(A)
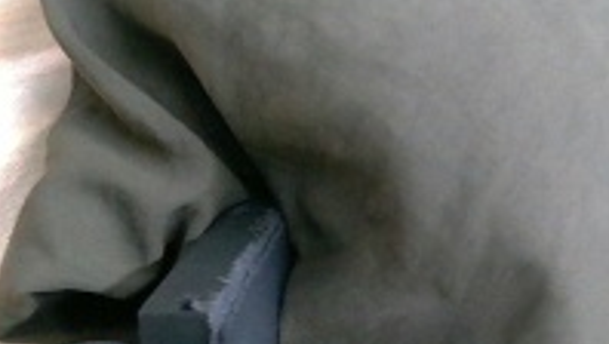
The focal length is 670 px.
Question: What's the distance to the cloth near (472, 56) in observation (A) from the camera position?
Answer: Roughly 76 millimeters.

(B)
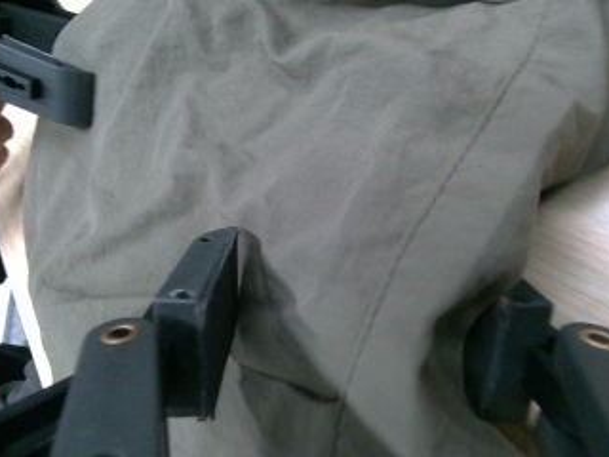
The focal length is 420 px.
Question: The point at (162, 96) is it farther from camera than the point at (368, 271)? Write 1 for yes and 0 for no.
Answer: 1

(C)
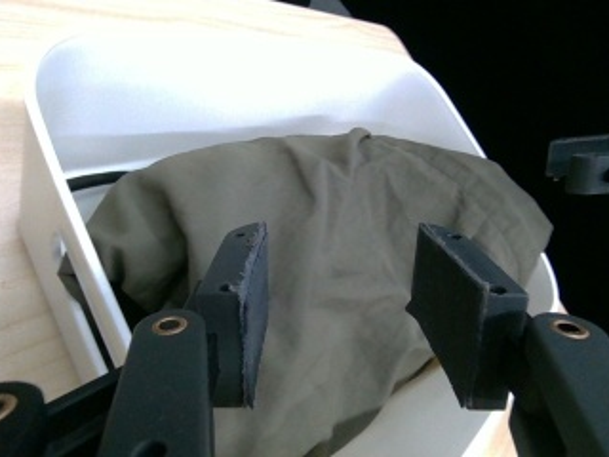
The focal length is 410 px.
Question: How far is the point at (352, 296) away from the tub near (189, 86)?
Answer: Roughly 129 millimeters.

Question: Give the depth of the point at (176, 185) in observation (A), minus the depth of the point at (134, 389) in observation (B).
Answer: 31 millimeters.

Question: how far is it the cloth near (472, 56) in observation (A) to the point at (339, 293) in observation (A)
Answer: Roughly 32 millimeters.

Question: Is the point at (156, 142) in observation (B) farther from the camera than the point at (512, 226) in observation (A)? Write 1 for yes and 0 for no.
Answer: 1

